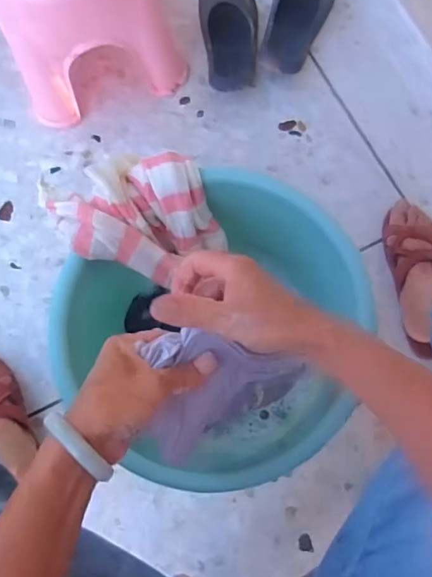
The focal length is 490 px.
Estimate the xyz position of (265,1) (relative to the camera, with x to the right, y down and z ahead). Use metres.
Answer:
(0.093, -0.515, 0.930)

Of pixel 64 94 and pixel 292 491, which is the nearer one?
pixel 292 491

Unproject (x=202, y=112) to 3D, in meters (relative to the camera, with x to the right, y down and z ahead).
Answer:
(-0.021, -0.305, 0.892)

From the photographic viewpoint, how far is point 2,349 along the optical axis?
0.796m

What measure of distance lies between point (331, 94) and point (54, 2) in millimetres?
463

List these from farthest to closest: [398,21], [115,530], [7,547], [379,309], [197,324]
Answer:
[398,21], [379,309], [115,530], [197,324], [7,547]

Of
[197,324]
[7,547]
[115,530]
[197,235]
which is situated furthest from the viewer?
[115,530]

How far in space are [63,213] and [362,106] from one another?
62.1 centimetres

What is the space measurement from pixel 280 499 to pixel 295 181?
524 mm

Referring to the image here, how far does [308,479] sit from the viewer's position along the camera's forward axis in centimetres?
72.5

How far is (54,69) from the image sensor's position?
30.79 inches

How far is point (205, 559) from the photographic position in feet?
2.319

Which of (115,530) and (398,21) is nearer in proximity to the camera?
(115,530)

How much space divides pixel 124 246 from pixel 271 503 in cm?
45.9

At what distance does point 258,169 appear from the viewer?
0.865 metres

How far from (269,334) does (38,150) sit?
0.682 meters

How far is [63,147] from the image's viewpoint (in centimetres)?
88.4

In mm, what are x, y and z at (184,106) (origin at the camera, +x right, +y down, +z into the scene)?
(-52, -317, 899)

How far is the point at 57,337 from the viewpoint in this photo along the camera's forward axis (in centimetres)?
49.2

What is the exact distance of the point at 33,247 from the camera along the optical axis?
848 mm

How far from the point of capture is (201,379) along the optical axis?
14.81 inches

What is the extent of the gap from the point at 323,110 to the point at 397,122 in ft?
0.442

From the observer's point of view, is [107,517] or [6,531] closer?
[6,531]
